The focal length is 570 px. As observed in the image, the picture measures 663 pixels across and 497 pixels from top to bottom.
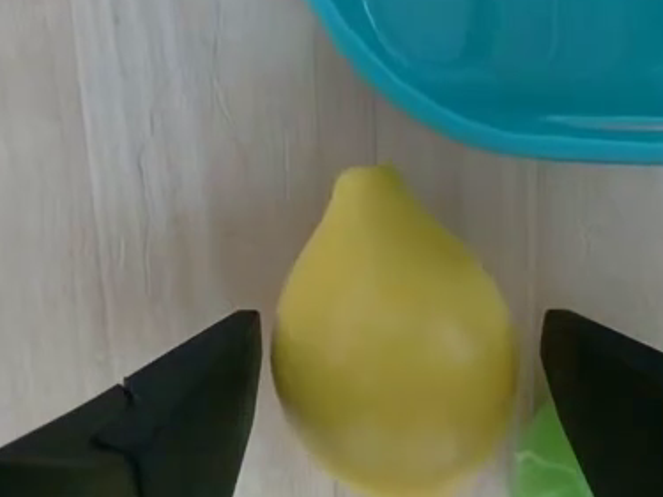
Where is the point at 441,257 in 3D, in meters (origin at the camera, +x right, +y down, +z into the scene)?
(0.020, 0.002, 0.102)

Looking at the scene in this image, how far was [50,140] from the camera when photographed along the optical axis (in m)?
0.114

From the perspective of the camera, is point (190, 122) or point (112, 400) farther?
point (190, 122)

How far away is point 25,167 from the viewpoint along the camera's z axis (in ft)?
0.377

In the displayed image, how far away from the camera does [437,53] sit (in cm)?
11.3

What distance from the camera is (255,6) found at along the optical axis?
0.366 ft

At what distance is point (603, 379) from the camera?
84mm

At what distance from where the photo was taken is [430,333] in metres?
0.097

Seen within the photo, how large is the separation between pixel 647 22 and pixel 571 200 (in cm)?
3.9

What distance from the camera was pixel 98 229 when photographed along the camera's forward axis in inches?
4.64

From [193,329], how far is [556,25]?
98mm

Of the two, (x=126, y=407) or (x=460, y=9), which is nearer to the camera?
(x=126, y=407)

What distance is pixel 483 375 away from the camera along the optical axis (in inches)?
3.94

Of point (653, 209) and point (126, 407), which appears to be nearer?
point (126, 407)

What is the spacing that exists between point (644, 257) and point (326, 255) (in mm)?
74

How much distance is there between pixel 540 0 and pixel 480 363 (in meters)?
0.073

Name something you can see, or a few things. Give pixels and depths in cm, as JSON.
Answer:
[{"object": "yellow fruit", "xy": [393, 351], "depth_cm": 9.7}]

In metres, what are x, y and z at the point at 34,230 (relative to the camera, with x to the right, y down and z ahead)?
(-0.060, -0.004, 0.117)
